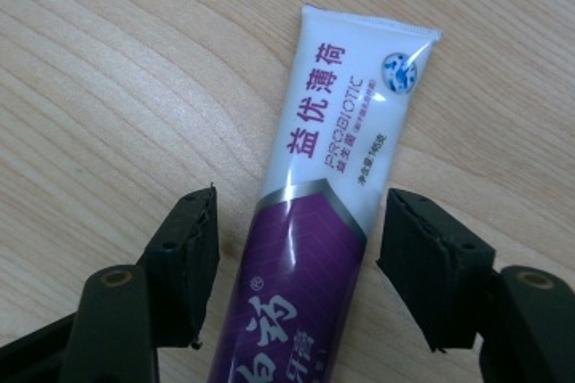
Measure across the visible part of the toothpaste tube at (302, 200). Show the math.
Real span ≈ 3.2 cm
Edge pixels: (263, 190), (373, 218)
Apparent span = √((373 − 263)² + (218 − 190)²) = 114 px
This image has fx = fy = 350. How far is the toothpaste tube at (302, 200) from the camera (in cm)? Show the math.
Distance = focal length × real span ÷ apparent span = 350 × 3.2 ÷ 114 = 9.8 cm
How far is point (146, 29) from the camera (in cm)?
12.2
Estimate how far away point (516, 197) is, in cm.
11.6
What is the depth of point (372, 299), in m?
0.11
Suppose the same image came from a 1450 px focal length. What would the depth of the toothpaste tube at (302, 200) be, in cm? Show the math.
Distance = focal length × real span ÷ apparent span = 1450 × 3.2 ÷ 114 = 40.7 cm
